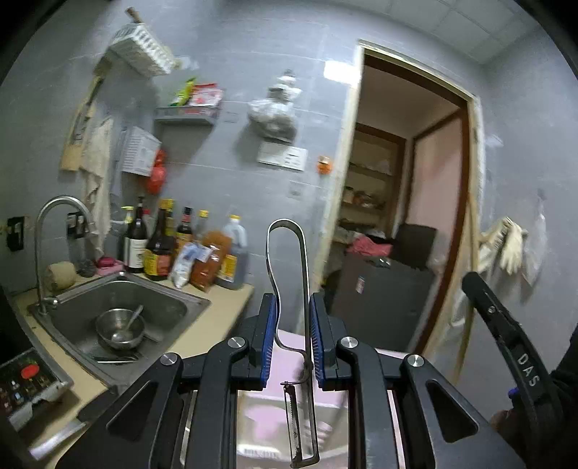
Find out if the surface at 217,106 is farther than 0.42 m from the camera yes
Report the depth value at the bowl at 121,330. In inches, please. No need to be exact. approx. 20 in
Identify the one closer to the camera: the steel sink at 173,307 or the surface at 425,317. the steel sink at 173,307
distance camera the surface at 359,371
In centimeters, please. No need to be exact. approx. 6 cm
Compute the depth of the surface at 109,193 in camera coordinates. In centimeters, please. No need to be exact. approx. 55 cm
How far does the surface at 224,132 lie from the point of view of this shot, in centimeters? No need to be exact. approx. 78 cm
